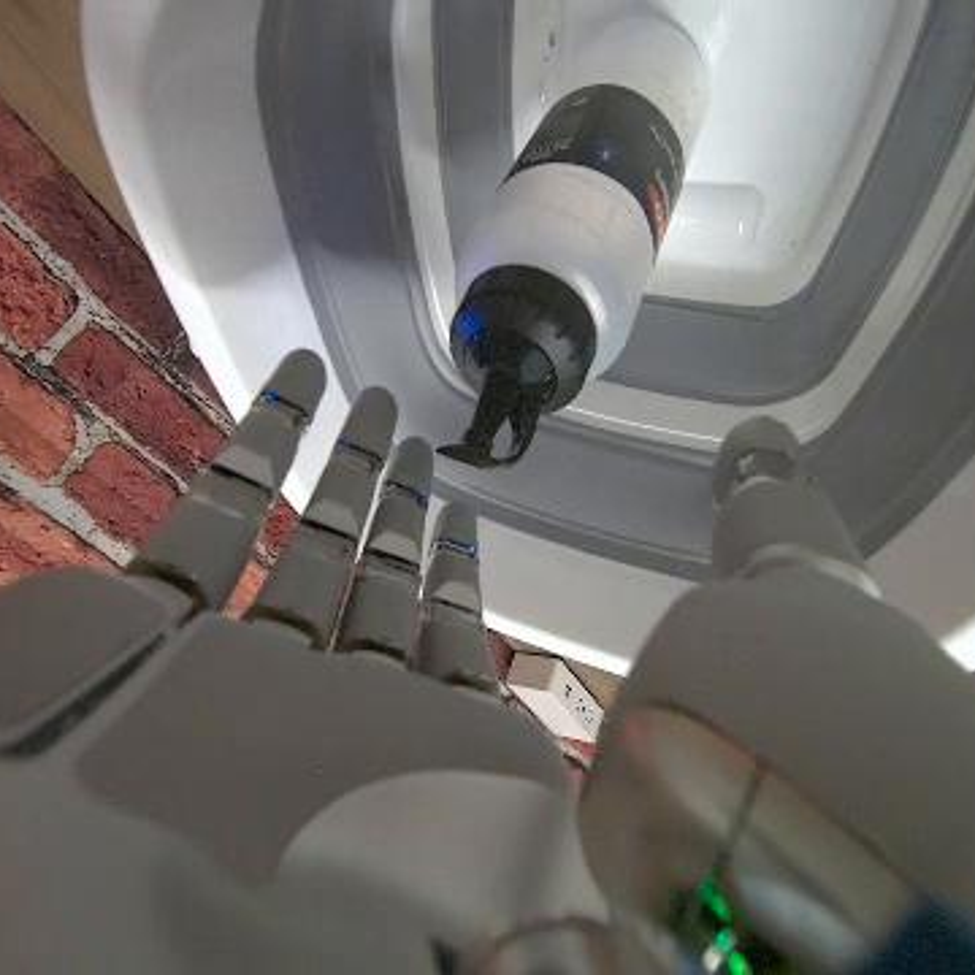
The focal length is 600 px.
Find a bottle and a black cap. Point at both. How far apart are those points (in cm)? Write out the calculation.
Bottle: pixel (564, 245), depth ≈ 17.6 cm
Black cap: pixel (521, 342), depth ≈ 17.0 cm
Gap in the image plane ≈ 3.1 cm
Depth gap = 17.6 − 17.0 = 0.6 cm
Straight-line distance = √(gap in the image plane² + depth gap²) = √(3.1² + 0.6²) = 3.2 cm
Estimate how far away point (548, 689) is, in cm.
75.3
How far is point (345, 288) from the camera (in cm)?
22.1
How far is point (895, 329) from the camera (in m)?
0.21
